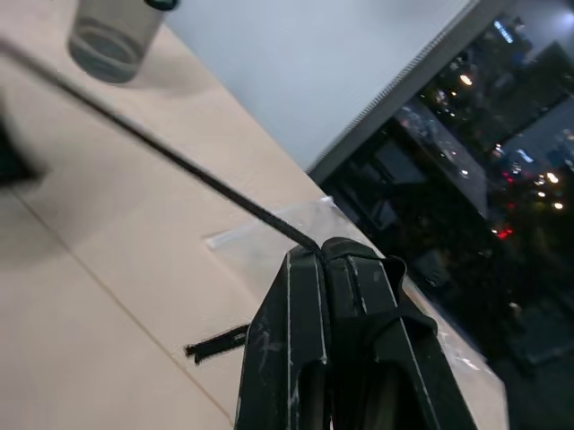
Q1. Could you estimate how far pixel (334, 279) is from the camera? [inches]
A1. Around 2.9 in.

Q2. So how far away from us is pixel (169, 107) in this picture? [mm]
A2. It's about 483 mm away.

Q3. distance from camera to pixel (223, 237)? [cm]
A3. Roughly 40.2 cm.

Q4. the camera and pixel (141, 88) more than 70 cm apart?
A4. No

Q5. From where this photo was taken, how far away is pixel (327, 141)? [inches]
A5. Somewhere near 32.0 in.

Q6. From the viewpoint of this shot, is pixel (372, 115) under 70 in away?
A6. Yes

